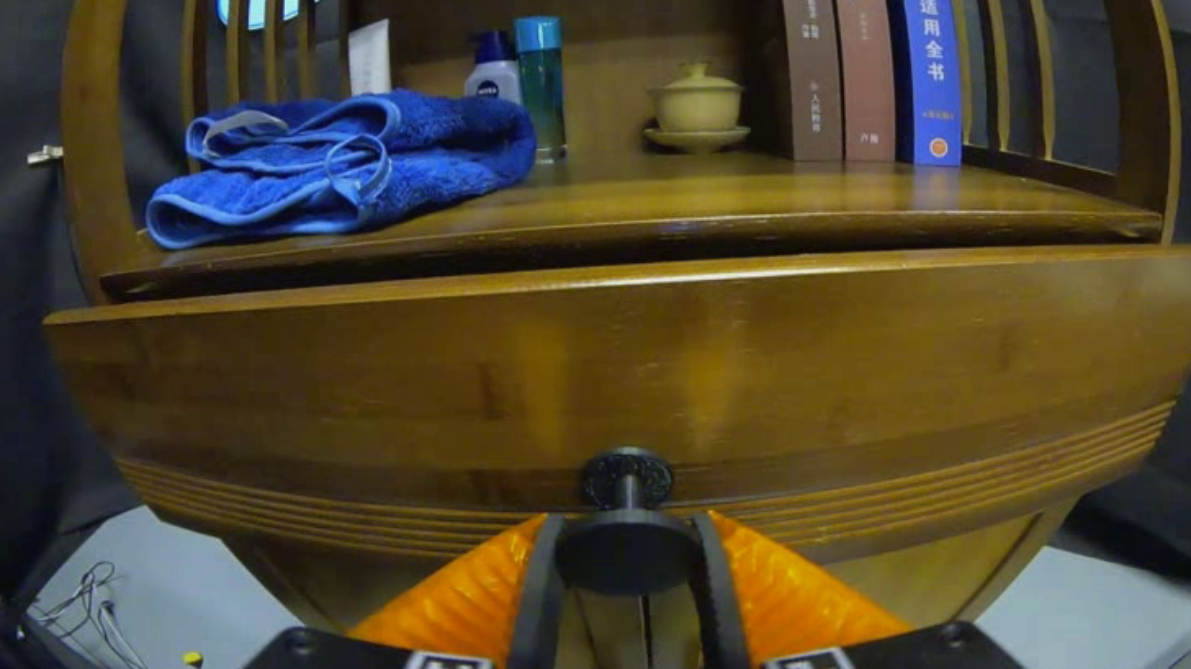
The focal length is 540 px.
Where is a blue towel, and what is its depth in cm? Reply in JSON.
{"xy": [326, 167], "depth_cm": 16.5}
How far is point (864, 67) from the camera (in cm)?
30.4
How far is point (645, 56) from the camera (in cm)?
44.9
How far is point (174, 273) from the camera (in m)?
0.168
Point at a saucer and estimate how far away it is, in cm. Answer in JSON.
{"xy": [719, 138], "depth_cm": 38.9}
